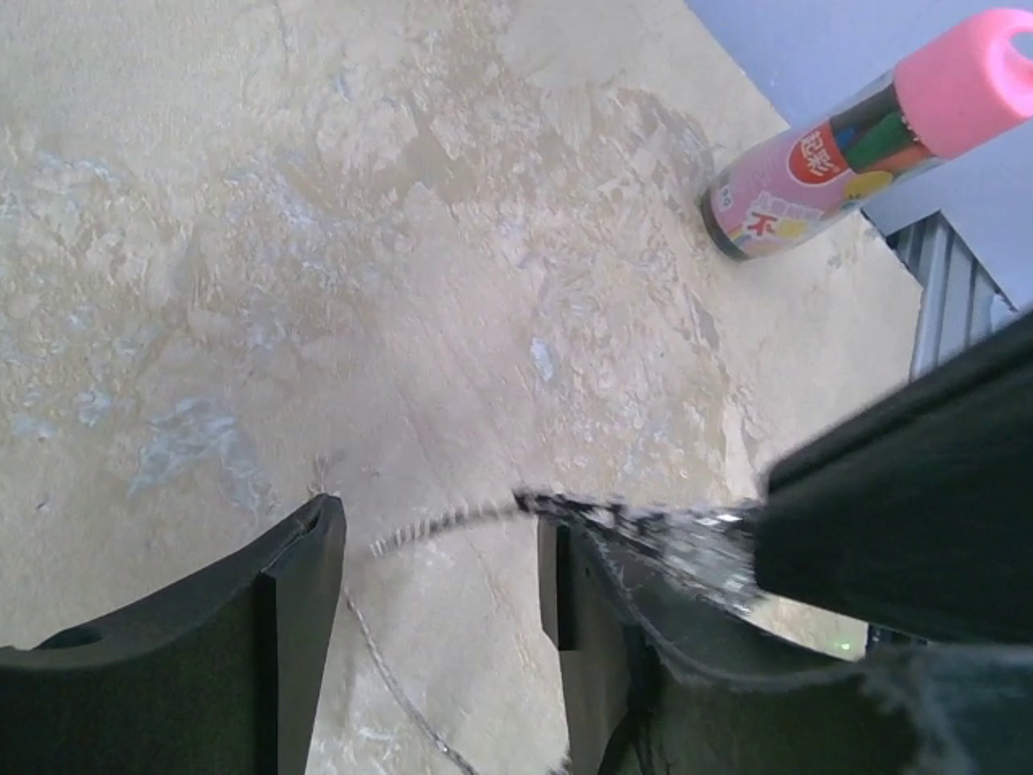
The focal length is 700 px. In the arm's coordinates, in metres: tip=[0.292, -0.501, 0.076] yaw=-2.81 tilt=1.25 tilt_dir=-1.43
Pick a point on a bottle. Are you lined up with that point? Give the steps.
Bottle: at (962, 89)
Spot straight below the gripper: (351, 549)
Offset right in the picture ≈ 0.168 m
Offset up in the picture ≈ 0.155 m
Picture right, in the arm's axes = (cos(yaw), sin(yaw)) = (cos(-2.81), sin(-2.81)) = (-0.946, -0.326)
Picture up, in the arm's axes = (-sin(yaw), cos(yaw)) = (0.326, -0.946)
Move = offset right × picture right + offset up × picture up = 0.168 × (-0.946, -0.326) + 0.155 × (0.326, -0.946) = (-0.108, -0.201) m
Target = tip + move = (0.292, -0.501) + (-0.108, -0.201) = (0.184, -0.702) m
Length of the move = √((-0.108)² + (-0.201)²) = 0.228 m
Lined up (within 0.02 m)? 0.228 ≥ 0.02, so no
